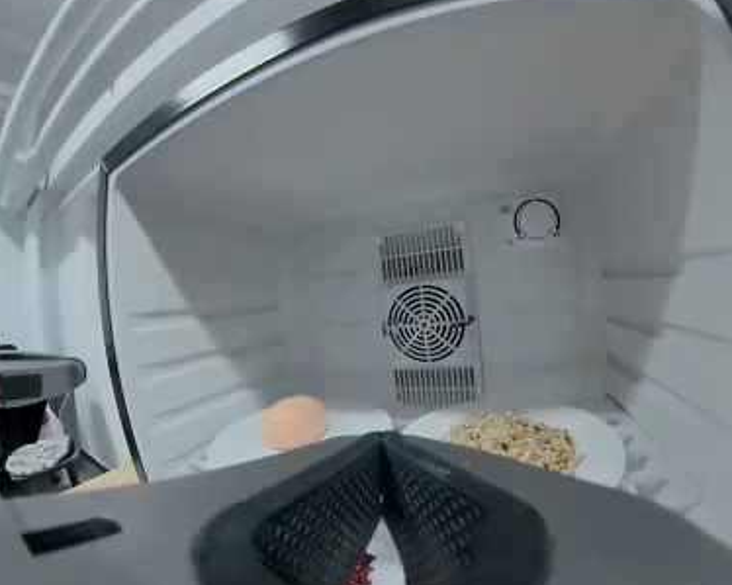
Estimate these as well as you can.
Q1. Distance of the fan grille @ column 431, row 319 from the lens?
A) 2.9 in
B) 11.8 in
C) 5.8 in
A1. B) 11.8 in

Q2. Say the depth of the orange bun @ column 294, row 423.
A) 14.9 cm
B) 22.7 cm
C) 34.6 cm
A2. B) 22.7 cm

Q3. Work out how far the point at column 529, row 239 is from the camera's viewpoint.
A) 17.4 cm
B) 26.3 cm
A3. B) 26.3 cm

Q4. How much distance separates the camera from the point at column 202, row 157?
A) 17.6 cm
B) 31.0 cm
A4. A) 17.6 cm

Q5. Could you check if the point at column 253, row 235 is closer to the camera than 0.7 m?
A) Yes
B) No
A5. A) Yes

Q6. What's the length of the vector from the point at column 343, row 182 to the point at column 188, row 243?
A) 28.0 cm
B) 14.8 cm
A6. B) 14.8 cm

